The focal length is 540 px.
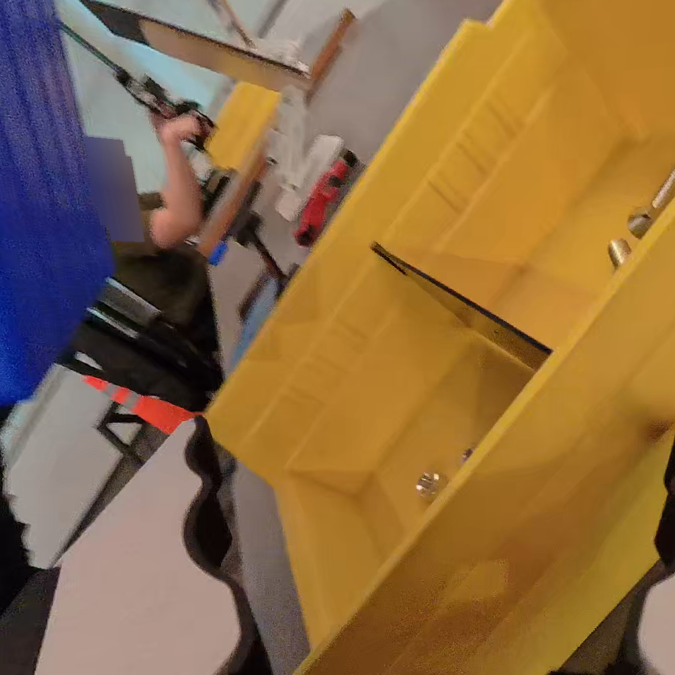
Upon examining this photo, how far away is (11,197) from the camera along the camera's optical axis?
0.623 ft

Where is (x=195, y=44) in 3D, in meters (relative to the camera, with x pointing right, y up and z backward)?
(-0.184, 0.402, -0.959)

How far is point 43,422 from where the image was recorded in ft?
14.674

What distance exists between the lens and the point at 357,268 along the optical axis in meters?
0.318

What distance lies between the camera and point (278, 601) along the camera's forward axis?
0.354 meters

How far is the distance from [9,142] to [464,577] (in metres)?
0.183

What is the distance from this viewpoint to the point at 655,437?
0.413ft

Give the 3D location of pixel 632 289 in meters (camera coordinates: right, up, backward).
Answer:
(0.062, 0.010, -0.108)

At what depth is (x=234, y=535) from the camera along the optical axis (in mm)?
2223

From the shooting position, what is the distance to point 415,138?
1.005 ft

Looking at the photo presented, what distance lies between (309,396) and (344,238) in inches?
3.55

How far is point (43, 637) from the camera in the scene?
0.073 metres

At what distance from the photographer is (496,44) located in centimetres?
29.8

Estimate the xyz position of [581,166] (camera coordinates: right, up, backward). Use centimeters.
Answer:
(14.1, 9.4, -31.4)
